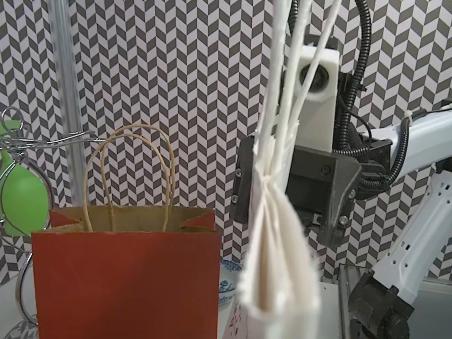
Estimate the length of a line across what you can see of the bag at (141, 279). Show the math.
Physical span ~ 20.3 cm
Edges: (35, 289), (218, 273)
Span in pixels = sqrt((218 - 35)**2 + (289 - 273)**2) = 184 px
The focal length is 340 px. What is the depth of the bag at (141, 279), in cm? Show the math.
Depth = focal length * physical span / span in pixels = 340 * 20.3 / 184 = 37.5 cm
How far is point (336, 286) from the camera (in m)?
0.769
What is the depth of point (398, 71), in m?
0.696
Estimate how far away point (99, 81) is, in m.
0.824
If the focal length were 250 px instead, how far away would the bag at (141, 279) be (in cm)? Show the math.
Depth = focal length * physical span / span in pixels = 250 * 20.3 / 184 = 27.6 cm
